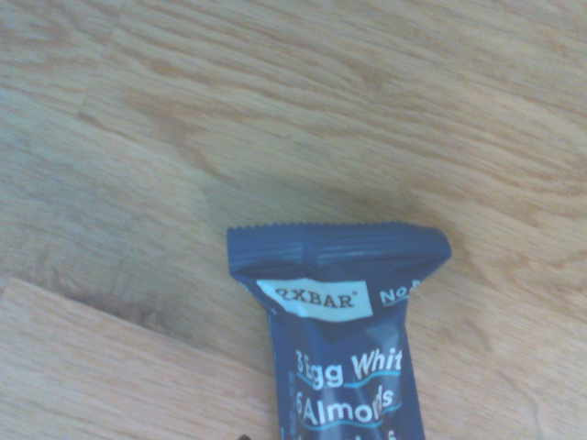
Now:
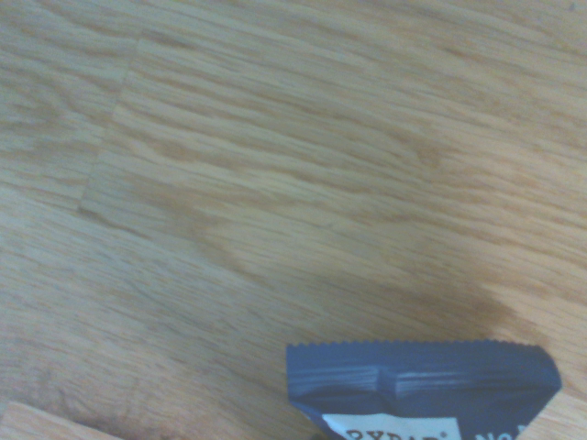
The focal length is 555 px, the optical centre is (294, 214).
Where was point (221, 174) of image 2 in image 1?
[199, 90]
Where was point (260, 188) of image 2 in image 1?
[231, 103]
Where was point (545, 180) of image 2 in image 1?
[467, 104]
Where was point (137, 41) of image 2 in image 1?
out of view
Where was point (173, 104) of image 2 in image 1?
[160, 29]
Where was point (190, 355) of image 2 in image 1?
[169, 240]
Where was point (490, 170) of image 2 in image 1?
[422, 94]
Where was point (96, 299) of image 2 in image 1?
[90, 191]
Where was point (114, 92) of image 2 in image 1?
[110, 16]
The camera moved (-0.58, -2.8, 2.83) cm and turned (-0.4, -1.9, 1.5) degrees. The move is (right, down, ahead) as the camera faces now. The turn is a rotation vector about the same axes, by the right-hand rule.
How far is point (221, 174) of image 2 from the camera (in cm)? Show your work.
Same point in image 1: (199, 90)
Lens distortion: small
With the camera's turn undone = (199, 90) rotated by (0.4, 1.9, -1.5) degrees = (214, 89)
Disparity in y = 89 - 174 = -85 px
Pixels from centre = 89 - 214 = -125 px
Depth = (focal length * move down - pixels from centre * move ahead) / disparity = (555 * (-2.8) - (-125) * 2.83) / (-85) = (-1554 - (-353.75)) / (-85) = -1200.25 / (-85) = 14.1 cm
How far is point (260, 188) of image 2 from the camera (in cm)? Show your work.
Same point in image 1: (231, 103)
Lens distortion: small
With the camera's turn undone = (231, 103) rotated by (0.4, 1.9, -1.5) degrees = (247, 101)
Disparity in y = 101 - 188 = -87 px
Pixels from centre = 101 - 214 = -113 px
Depth = (focal length * move down - pixels from centre * move ahead) / disparity = (555 * (-2.8) - (-113) * 2.83) / (-87) = (-1554 - (-319.79)) / (-87) = -1234.21 / (-87) = 14.2 cm
